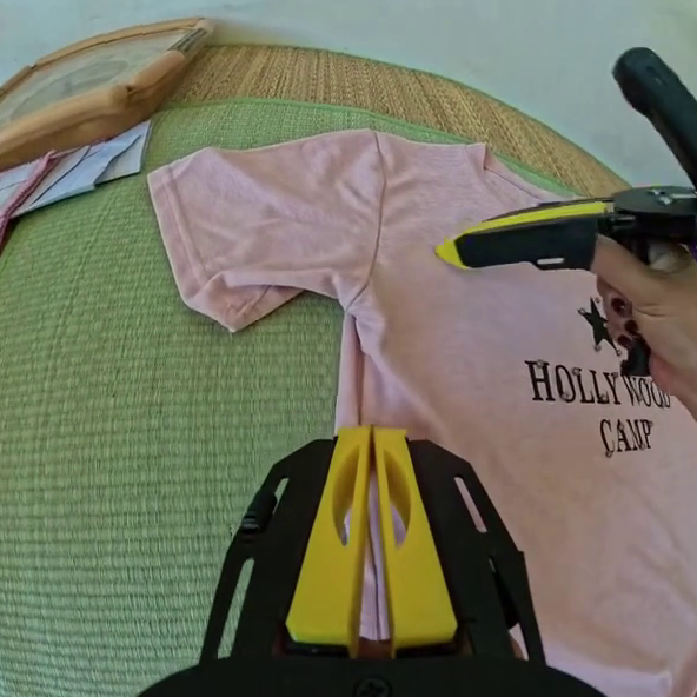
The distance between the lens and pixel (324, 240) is 29.5 centimetres.
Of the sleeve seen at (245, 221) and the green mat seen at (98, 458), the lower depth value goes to the green mat.
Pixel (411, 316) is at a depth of 27.8 centimetres.
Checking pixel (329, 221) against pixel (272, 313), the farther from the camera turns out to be pixel (329, 221).
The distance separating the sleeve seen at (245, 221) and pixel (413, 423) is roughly 22.8 centimetres.
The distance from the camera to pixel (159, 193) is 29.0 centimetres.
